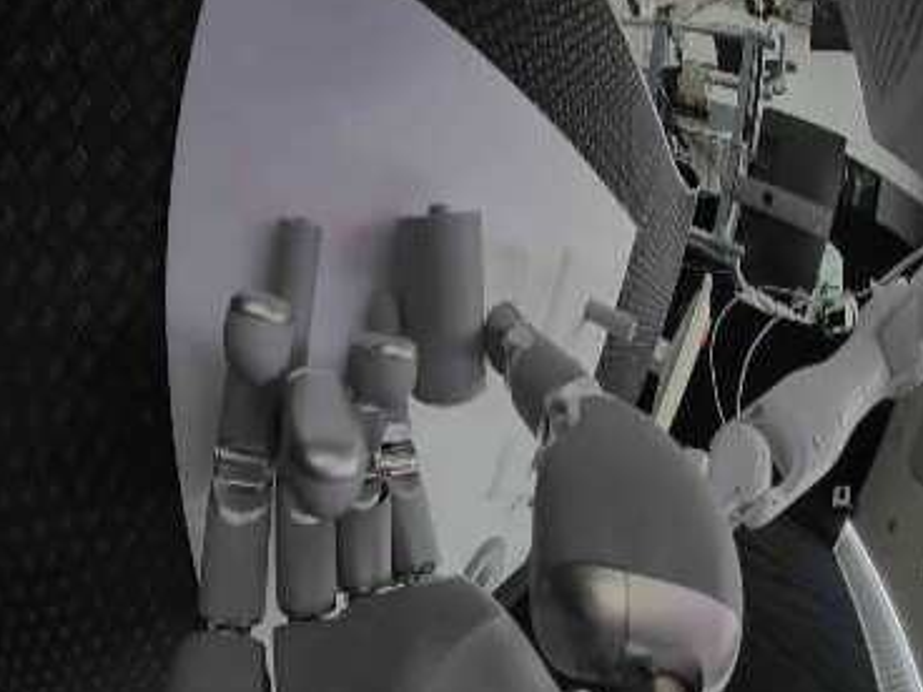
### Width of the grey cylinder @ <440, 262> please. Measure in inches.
1.3in

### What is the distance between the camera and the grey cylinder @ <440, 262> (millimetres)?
120mm

